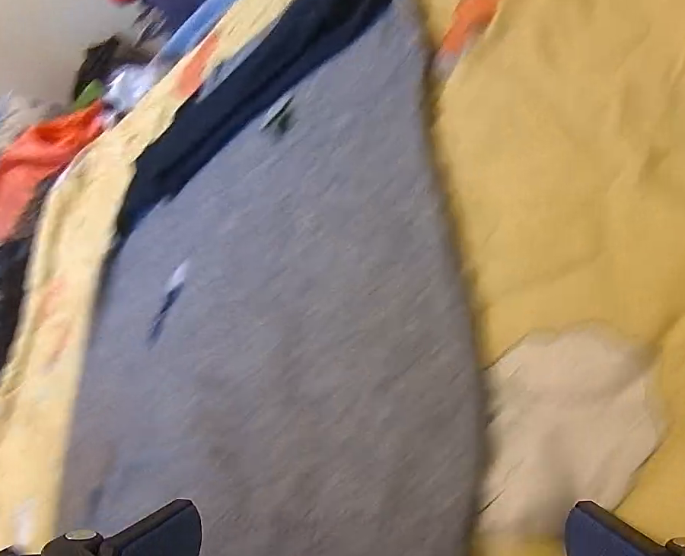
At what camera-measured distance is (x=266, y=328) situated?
285 millimetres

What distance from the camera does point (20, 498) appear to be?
0.544 m

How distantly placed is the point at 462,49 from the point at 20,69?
3.076 m

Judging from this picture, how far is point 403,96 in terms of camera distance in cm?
29.1

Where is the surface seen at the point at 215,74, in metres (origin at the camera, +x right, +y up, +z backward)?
(-0.150, 0.243, -0.630)

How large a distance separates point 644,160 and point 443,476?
0.406 ft

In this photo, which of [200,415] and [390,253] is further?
[200,415]

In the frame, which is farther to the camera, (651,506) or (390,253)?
(390,253)

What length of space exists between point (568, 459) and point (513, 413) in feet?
0.081

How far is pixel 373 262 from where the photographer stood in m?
0.246

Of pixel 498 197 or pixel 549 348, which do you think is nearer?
pixel 549 348

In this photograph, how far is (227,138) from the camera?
478mm

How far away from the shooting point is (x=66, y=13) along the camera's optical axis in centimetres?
251.1

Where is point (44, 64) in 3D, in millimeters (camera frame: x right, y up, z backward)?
(-1637, 1239, -2665)

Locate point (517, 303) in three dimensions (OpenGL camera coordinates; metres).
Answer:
(0.058, -0.007, -0.180)

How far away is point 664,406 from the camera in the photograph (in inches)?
5.08

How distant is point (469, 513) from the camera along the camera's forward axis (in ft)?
0.507

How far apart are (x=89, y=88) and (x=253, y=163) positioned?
2496mm

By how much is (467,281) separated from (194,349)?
0.196 m

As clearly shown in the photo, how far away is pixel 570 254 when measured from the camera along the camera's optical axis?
173 millimetres

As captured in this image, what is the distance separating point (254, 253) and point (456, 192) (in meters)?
0.145

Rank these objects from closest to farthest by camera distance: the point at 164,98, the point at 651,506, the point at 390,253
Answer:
the point at 651,506
the point at 390,253
the point at 164,98

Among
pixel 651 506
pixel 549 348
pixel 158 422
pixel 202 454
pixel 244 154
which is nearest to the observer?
pixel 651 506
